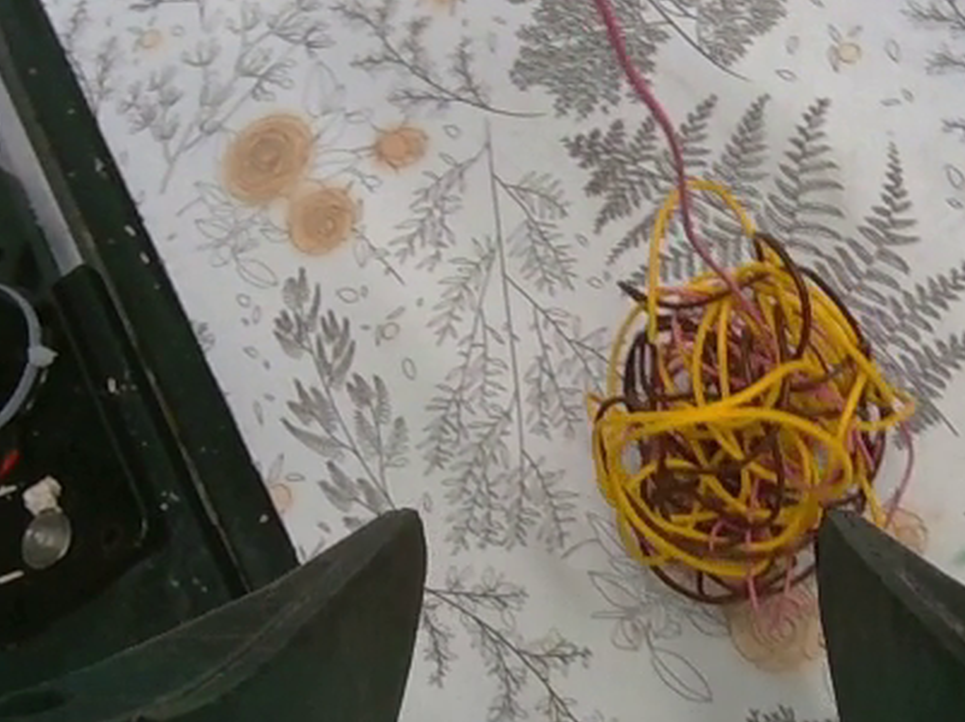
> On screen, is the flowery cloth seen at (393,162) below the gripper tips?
no
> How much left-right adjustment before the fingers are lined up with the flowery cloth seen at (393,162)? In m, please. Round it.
0.08 m left
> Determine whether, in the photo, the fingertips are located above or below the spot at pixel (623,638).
above
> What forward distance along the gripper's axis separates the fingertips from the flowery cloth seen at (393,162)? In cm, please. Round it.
21 cm
